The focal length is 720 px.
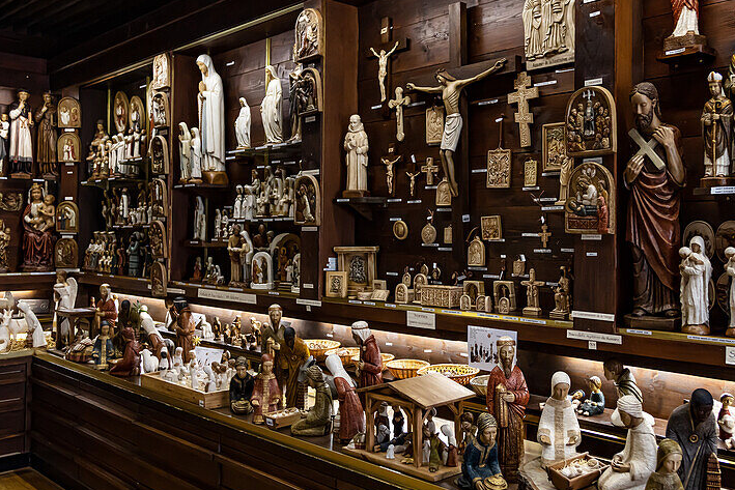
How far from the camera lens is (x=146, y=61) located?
6829mm

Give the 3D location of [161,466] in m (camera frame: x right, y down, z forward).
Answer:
(-1.32, 1.43, 4.74)

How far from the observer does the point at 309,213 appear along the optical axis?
4.98 meters

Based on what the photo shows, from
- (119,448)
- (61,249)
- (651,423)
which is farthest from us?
(61,249)

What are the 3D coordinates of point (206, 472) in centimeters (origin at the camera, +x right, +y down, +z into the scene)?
(-93, 133, 428)

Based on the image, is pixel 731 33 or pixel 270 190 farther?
pixel 270 190

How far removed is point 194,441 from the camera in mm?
4391

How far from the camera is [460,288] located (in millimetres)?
4164

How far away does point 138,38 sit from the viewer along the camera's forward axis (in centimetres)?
676

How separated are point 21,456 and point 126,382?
7.61 feet

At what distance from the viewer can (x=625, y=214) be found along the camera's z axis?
3289 millimetres

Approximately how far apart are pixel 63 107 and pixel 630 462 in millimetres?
7575

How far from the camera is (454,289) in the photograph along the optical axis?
4174 mm

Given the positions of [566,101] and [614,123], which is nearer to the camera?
[614,123]

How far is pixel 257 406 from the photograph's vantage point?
395 centimetres

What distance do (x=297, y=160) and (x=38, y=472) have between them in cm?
370

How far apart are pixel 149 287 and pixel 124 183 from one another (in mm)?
1579

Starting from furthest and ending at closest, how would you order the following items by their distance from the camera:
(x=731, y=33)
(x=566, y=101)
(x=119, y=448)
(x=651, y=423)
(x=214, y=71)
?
(x=214, y=71) > (x=119, y=448) > (x=566, y=101) > (x=731, y=33) > (x=651, y=423)

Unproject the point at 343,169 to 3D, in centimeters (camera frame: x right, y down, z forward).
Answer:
(-16, -53, 504)

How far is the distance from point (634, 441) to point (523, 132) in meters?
2.00

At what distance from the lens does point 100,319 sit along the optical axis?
6.06 metres

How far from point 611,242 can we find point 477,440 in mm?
1162
